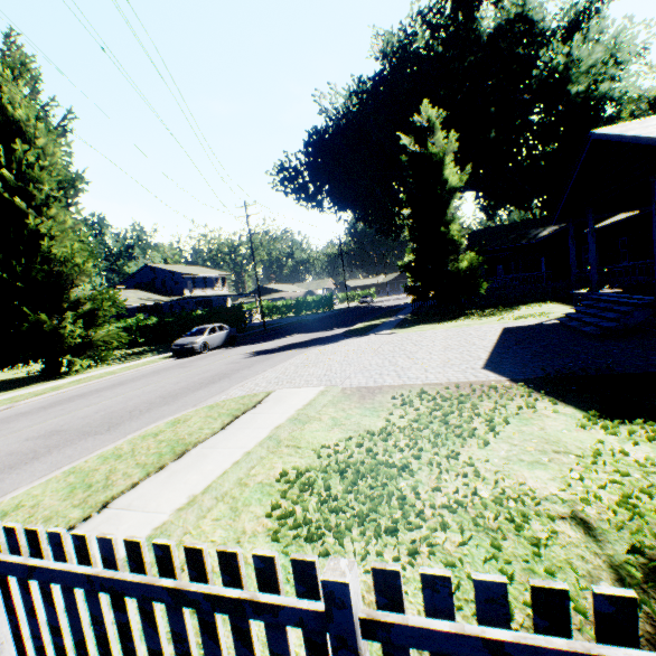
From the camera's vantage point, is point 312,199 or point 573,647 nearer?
point 573,647

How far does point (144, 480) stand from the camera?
17.3 ft

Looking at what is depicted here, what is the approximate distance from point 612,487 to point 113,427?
9.64m

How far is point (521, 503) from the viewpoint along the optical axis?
12.9 ft

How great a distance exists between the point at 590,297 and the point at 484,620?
16339 mm

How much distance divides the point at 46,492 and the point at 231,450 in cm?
269

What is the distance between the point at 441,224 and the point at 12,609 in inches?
975

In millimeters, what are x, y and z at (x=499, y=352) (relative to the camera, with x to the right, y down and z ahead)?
(5328, 761, 10984)

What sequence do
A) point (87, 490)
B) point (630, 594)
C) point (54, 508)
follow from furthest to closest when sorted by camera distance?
point (87, 490) → point (54, 508) → point (630, 594)

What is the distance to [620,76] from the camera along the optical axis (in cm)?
3402

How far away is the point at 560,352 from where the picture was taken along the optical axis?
9911mm

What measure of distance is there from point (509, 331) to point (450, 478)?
1180cm

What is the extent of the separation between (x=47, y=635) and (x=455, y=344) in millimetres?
12995

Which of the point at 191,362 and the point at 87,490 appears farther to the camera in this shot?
the point at 191,362

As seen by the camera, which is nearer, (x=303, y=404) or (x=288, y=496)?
(x=288, y=496)

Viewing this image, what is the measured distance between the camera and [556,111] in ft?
132

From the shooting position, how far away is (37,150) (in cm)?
1889

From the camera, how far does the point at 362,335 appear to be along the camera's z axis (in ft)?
63.9

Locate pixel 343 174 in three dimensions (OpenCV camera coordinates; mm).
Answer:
(2014, -19930, 47015)

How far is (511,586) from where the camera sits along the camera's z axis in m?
3.01

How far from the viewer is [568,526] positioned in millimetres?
3611

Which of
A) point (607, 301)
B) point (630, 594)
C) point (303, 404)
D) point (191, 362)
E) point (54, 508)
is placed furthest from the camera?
point (191, 362)

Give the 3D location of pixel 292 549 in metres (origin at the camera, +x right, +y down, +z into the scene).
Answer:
(-0.35, 2.25, 3.59)
